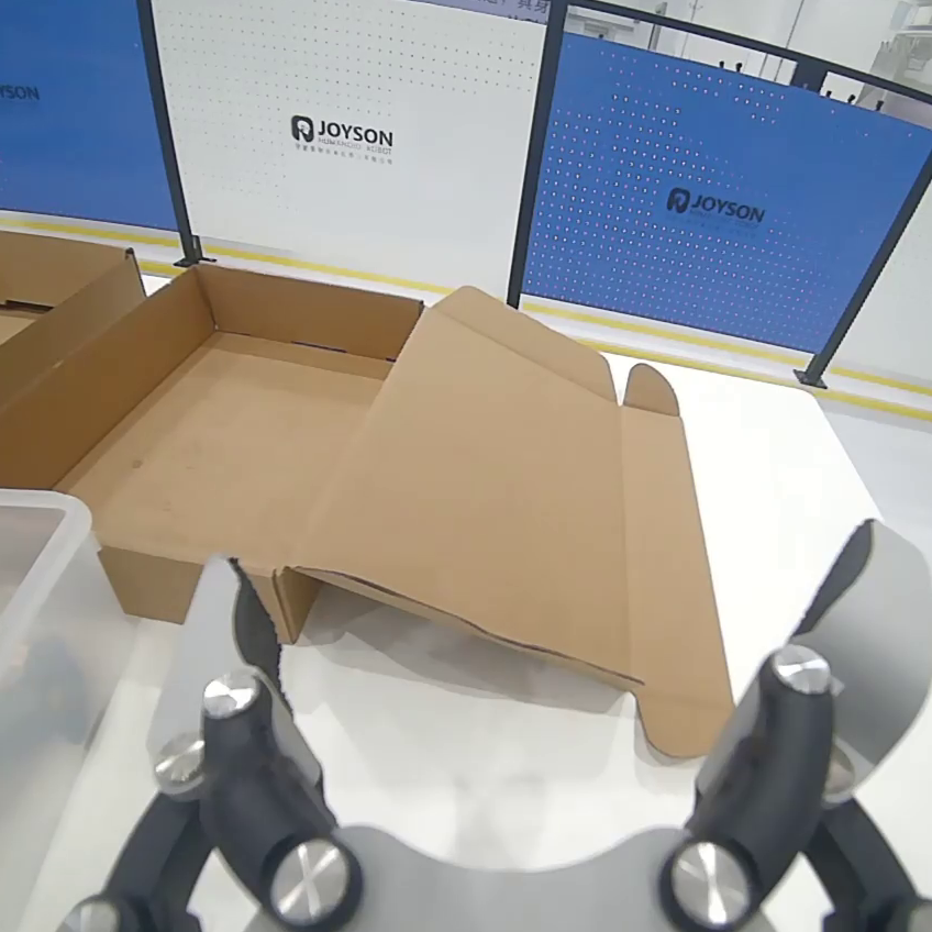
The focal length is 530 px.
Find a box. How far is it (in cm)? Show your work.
Pixel: (476, 480)
Opposite edges: (36, 381), (706, 557)
Size in pixels = sqrt((706 - 36)^2 + (557 - 381)^2) = 693 px
True size: about 47.8 cm
Depth = focal length * true size / size in pixels = 530 * 47.8 / 693 = 36.6 cm
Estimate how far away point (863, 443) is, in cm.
202.9
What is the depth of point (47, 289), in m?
0.47
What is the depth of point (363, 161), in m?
2.05
